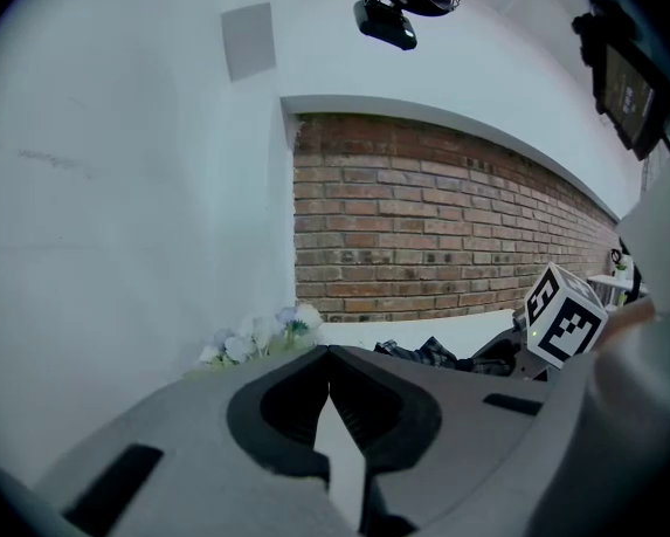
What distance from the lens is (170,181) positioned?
9.11 inches

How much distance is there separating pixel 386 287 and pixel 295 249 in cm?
35.9

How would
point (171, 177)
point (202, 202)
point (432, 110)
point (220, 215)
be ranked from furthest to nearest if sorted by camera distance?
point (432, 110) → point (220, 215) → point (202, 202) → point (171, 177)

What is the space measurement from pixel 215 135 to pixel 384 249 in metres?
0.636

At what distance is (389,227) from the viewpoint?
0.608 meters

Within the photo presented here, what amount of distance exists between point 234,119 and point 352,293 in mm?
667

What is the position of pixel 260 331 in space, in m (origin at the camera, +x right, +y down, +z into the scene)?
(-0.095, 0.082, 0.209)

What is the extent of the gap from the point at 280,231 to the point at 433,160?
2.101ft

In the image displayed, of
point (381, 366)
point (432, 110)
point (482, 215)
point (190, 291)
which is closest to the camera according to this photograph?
point (381, 366)

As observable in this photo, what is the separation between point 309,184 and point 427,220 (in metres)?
0.457

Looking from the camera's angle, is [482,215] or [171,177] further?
[482,215]

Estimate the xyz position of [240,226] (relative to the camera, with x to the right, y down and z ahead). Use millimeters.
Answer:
(-234, -103, 393)

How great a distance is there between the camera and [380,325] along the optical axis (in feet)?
1.406

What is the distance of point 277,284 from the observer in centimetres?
46.6

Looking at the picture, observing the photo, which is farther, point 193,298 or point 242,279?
point 242,279

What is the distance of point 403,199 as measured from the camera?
596mm

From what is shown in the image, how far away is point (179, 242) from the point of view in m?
0.278

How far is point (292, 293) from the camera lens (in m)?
0.617

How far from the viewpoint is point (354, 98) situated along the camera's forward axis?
0.412 metres

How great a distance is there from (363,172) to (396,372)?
642 millimetres

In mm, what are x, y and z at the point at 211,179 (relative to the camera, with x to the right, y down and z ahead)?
(-313, -222, 353)

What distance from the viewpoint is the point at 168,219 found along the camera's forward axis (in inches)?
9.62

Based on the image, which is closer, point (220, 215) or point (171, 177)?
point (171, 177)
